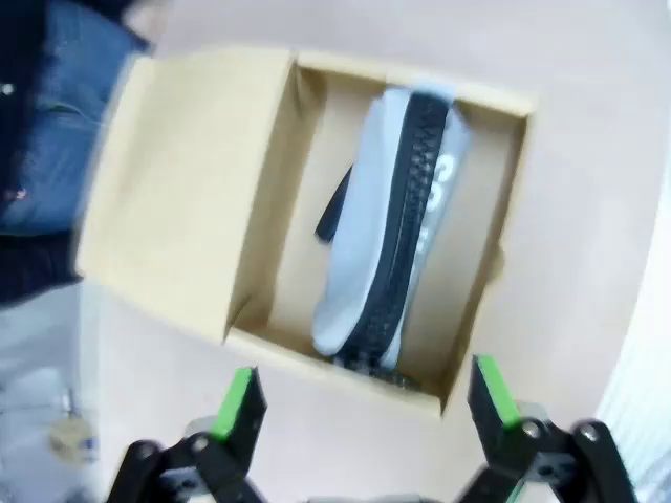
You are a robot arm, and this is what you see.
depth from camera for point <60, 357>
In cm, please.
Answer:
about 158.2cm
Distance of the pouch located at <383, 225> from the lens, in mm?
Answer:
about 237mm
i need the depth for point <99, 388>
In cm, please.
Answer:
about 44.6cm
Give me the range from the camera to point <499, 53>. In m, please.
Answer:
about 0.304m
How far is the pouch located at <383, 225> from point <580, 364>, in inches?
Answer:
about 10.0in
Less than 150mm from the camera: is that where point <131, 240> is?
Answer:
nope
